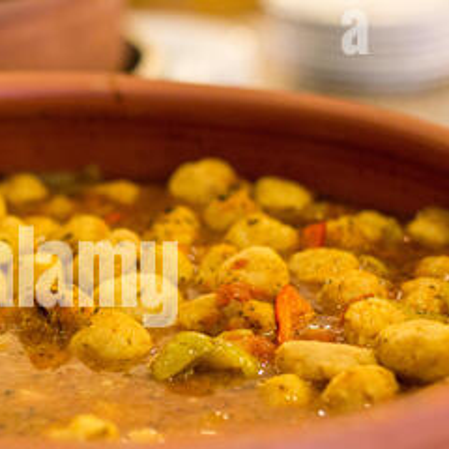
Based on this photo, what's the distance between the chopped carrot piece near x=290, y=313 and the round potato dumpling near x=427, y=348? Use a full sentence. The straight-line distance between the chopped carrot piece near x=290, y=313 and the round potato dumpling near x=427, y=348 is 82 millimetres.
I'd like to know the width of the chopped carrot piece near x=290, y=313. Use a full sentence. The physical width of the chopped carrot piece near x=290, y=313 comes out to 13 millimetres.
